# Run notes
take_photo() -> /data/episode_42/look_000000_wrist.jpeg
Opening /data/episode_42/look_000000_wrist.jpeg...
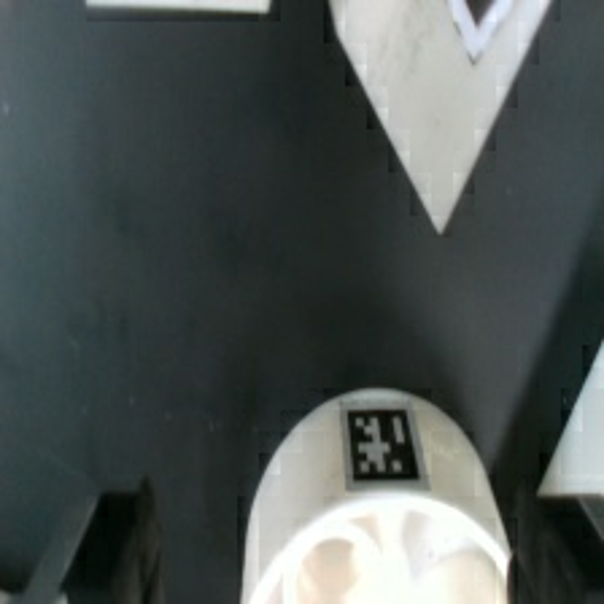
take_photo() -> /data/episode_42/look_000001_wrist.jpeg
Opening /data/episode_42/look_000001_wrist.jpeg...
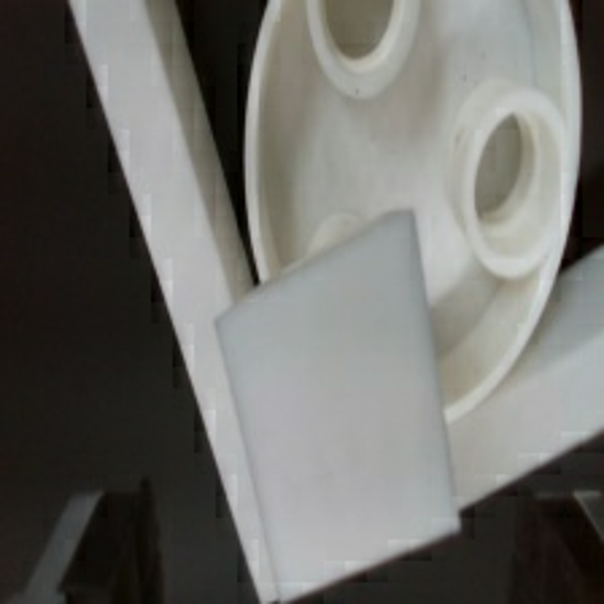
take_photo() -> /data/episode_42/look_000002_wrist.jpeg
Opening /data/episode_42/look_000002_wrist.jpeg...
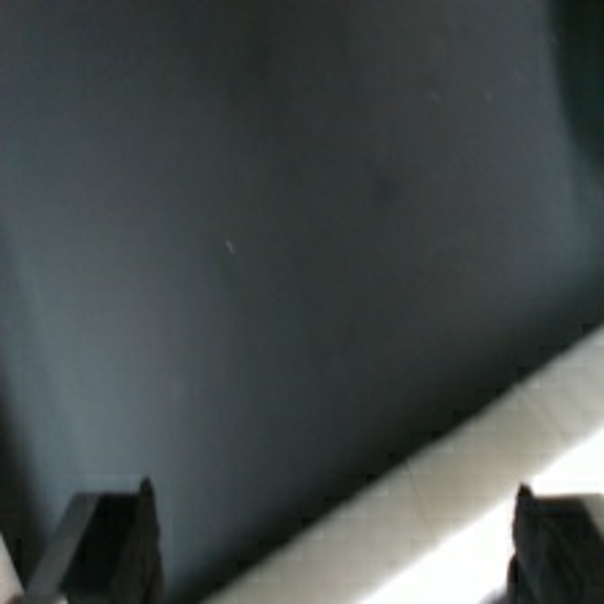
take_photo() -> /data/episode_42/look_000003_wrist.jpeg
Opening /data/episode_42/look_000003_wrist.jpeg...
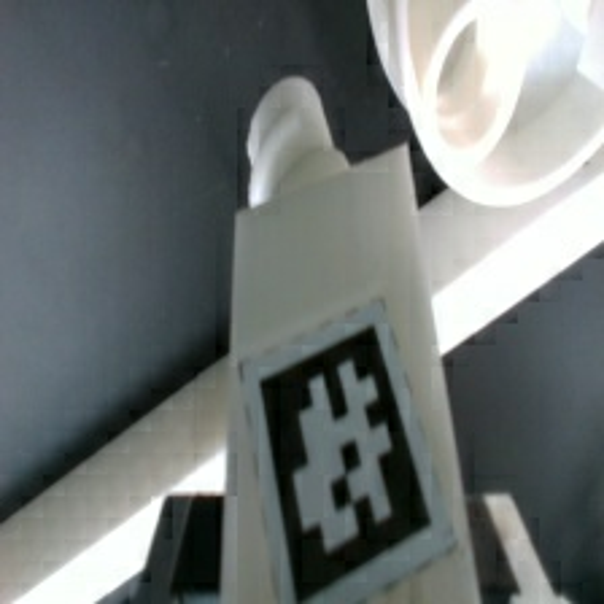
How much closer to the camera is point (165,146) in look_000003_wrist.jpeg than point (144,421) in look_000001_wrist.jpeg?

0.030 m

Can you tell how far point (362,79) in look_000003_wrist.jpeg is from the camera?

0.158 m

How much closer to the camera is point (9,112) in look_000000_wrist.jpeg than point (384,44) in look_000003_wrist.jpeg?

0.021 m

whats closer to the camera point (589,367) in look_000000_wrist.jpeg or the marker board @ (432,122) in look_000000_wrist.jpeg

The marker board @ (432,122) in look_000000_wrist.jpeg

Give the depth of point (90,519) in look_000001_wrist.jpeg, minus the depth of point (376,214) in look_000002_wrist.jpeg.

-0.083 m

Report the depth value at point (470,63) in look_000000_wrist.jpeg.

0.086 m

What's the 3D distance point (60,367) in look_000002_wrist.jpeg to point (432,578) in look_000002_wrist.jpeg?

0.140 m

